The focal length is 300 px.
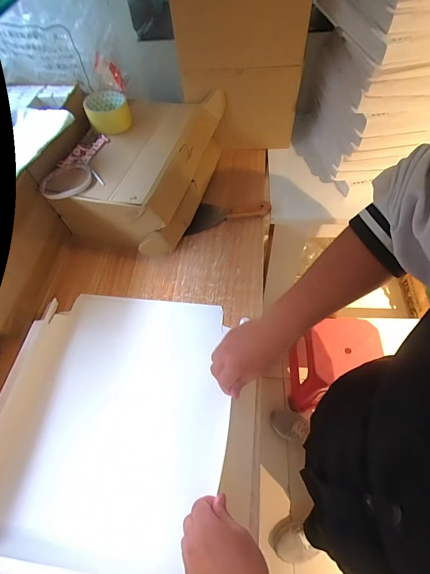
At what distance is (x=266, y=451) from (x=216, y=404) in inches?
31.45

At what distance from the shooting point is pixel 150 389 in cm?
51.1

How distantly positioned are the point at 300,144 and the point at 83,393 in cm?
73.5

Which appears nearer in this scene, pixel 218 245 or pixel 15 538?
pixel 15 538

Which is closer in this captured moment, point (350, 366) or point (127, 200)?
point (127, 200)

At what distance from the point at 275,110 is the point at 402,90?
247 millimetres

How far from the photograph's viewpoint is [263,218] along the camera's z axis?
2.041 ft

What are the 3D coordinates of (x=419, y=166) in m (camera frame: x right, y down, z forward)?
(0.186, -0.110, 0.275)

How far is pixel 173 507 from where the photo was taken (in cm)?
39.6

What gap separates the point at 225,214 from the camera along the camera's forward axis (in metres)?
0.62

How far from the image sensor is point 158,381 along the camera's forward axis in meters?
0.52

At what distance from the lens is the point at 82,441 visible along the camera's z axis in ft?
1.53

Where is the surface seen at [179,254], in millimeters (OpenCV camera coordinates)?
(-70, -64, 587)

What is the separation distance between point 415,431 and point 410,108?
0.52 metres

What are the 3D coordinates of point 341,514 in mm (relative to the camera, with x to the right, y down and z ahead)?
(146, 262, 348)

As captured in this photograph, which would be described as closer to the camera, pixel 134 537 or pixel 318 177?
pixel 134 537

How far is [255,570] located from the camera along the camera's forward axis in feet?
0.92

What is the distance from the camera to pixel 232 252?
1.906ft

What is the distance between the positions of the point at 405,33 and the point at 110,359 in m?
0.69

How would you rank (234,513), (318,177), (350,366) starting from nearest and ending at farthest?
(318,177) < (234,513) < (350,366)

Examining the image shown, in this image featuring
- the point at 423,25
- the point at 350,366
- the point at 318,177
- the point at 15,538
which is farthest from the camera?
the point at 350,366

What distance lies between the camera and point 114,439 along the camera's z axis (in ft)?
1.55

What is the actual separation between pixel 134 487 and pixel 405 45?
2.459ft
